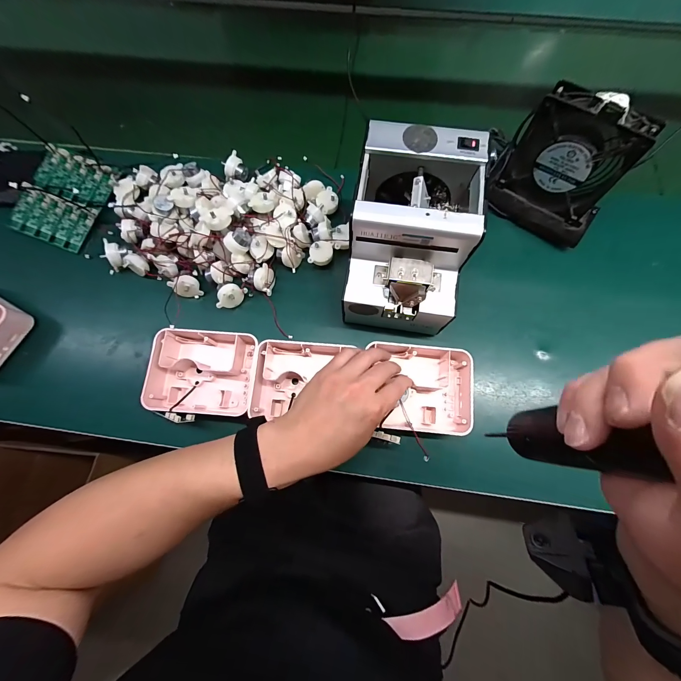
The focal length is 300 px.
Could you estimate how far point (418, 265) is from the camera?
0.312 m

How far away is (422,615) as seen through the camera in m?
0.372

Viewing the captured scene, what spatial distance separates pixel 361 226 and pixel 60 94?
0.907 metres

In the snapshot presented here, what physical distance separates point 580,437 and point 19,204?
68.8 cm

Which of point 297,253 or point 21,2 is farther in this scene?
point 21,2

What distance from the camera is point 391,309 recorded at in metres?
0.333

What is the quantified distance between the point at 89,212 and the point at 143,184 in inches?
3.45

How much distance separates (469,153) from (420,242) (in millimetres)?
99

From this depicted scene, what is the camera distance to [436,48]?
2.836ft

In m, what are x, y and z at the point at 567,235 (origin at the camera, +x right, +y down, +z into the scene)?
(0.306, -0.141, 0.402)

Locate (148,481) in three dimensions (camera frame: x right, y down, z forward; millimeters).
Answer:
(-160, 117, 249)

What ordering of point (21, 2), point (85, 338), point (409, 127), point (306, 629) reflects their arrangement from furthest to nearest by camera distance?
point (21, 2), point (85, 338), point (306, 629), point (409, 127)

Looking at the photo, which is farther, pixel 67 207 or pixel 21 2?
pixel 21 2

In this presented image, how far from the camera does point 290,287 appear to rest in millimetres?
423

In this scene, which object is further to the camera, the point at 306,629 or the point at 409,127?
the point at 306,629

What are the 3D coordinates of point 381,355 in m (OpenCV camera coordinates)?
(0.045, 0.016, 0.328)

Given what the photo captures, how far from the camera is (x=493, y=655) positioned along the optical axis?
52.1 cm

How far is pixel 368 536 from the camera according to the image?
15.65 inches

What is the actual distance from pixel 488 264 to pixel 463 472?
27.6 centimetres

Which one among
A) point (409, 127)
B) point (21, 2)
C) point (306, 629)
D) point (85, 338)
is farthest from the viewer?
point (21, 2)

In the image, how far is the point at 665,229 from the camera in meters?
0.475

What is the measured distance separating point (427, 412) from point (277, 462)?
0.197 metres

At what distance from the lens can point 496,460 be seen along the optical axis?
1.071ft
